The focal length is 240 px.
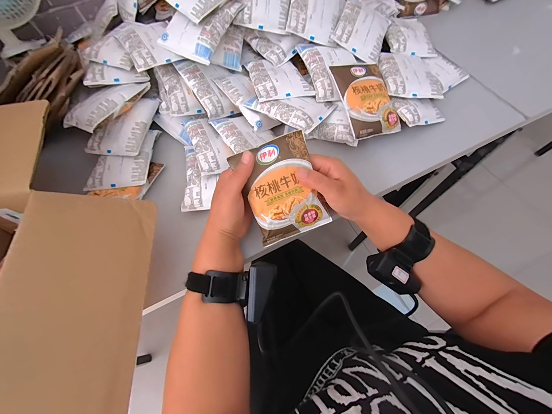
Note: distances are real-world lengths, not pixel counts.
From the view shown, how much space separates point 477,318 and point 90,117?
615mm

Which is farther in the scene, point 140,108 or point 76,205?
point 140,108

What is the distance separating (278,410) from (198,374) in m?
0.213

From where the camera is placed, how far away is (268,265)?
30.3 centimetres

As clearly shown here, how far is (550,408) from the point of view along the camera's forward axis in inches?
6.40

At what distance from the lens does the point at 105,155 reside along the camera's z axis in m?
0.396

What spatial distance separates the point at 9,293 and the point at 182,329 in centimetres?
16.8

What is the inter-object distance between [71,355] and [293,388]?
0.336 meters

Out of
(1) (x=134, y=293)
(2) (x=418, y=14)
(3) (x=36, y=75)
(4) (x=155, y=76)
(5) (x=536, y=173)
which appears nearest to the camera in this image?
(1) (x=134, y=293)

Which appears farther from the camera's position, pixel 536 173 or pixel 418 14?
pixel 536 173

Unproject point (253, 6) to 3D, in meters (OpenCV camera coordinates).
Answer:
(-0.038, -0.332, 0.395)

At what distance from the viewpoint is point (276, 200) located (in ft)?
0.994

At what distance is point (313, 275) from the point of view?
0.747 metres

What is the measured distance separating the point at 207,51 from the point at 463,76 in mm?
473

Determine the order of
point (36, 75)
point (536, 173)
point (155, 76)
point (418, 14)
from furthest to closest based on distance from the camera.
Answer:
point (536, 173)
point (418, 14)
point (155, 76)
point (36, 75)

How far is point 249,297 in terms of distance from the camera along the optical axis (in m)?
0.293

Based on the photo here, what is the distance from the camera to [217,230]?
0.970 ft

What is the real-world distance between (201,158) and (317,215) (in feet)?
0.653

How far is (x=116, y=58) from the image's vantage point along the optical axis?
1.338ft

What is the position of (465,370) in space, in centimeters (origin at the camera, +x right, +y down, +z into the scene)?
(16.5, 14.3, 20.8)

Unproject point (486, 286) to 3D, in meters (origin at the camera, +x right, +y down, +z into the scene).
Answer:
(0.267, 0.101, 0.303)

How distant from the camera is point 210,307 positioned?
272 mm

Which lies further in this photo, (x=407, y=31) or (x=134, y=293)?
(x=407, y=31)
